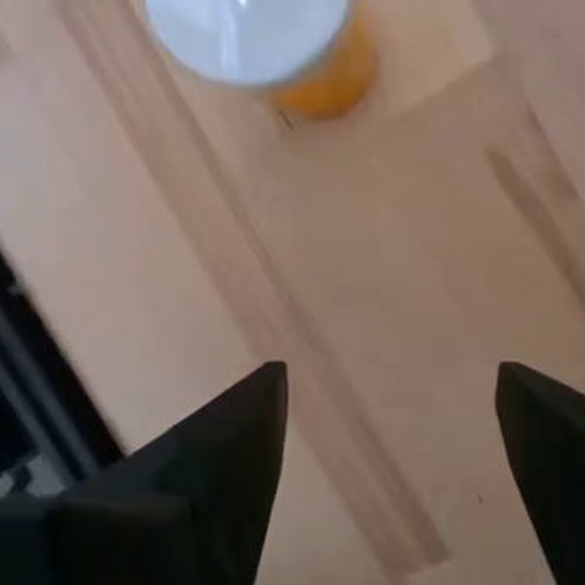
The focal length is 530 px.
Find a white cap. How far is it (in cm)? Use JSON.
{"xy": [247, 43], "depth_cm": 10.2}
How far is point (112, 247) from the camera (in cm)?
18.6
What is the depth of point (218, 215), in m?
0.178
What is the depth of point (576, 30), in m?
0.153
